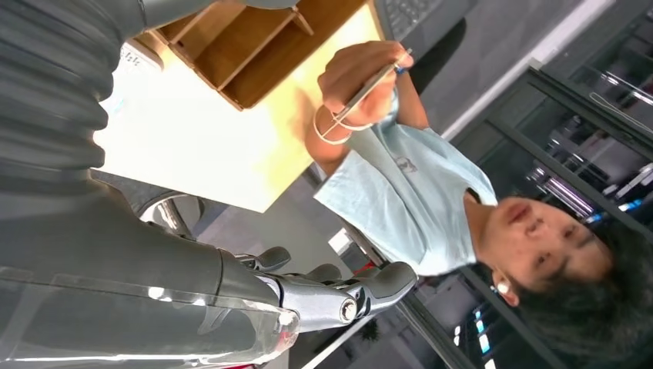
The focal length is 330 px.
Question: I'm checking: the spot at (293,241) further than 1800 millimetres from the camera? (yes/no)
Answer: no

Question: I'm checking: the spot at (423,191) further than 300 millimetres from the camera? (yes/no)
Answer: yes

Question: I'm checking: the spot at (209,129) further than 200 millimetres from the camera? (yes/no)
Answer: yes

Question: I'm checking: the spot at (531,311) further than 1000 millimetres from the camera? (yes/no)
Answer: no

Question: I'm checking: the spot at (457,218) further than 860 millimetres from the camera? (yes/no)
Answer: no

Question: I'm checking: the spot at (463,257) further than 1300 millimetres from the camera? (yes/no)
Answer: no

